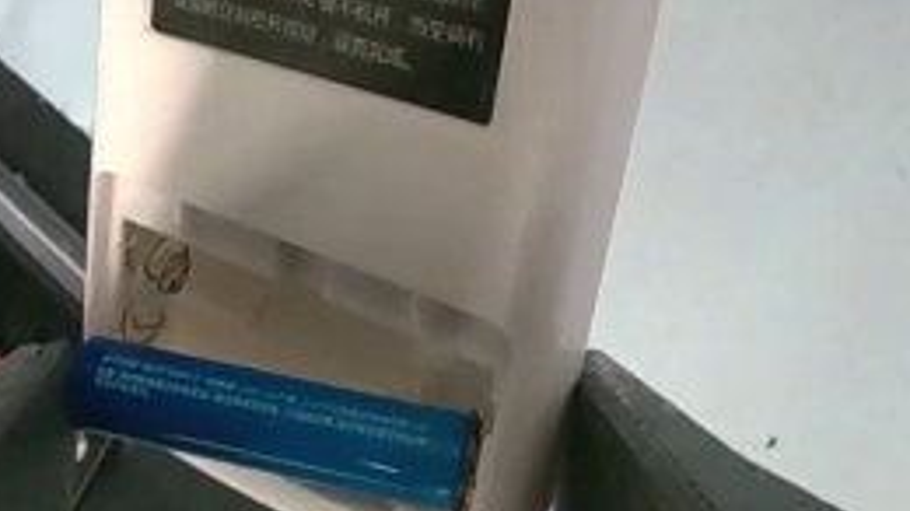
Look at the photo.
Depth reading at the blue battery located at [320, 435]?
(A) 6.7 cm
(B) 13.2 cm
=> B
What's the overall length of the blue battery located at [320, 435]?
(A) 4.2 cm
(B) 7.6 cm
(C) 13.5 cm
(D) 24.1 cm
=> A
